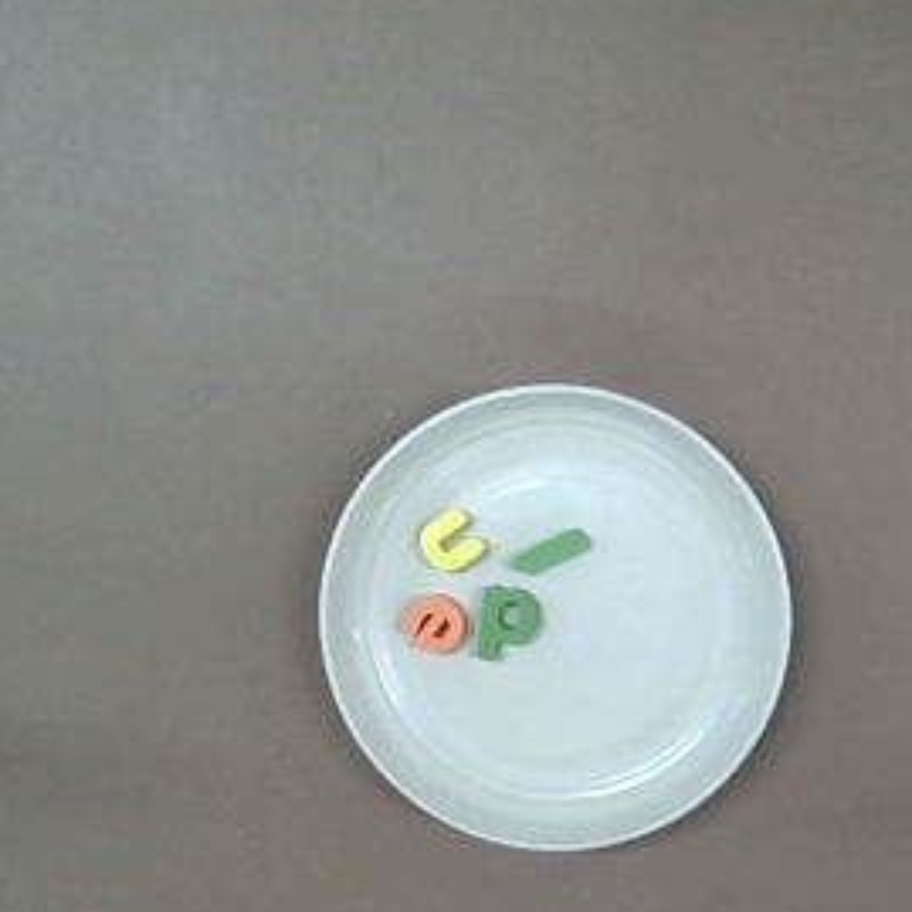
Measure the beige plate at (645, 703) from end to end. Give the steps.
Actual size ≈ 20.1 cm
Edges: (320, 617), (795, 617)
Size in pixels = 795 - 320 = 475 px
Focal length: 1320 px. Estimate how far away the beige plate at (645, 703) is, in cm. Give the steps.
Depth = focal length · actual size / size in pixels = 1320 · 20.1 / 475 = 55.9 cm
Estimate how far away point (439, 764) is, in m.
0.58
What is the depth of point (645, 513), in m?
0.57
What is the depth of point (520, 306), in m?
0.56
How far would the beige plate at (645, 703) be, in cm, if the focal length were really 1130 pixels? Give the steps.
Depth = focal length · actual size / size in pixels = 1130 · 20.1 / 475 = 47.8 cm
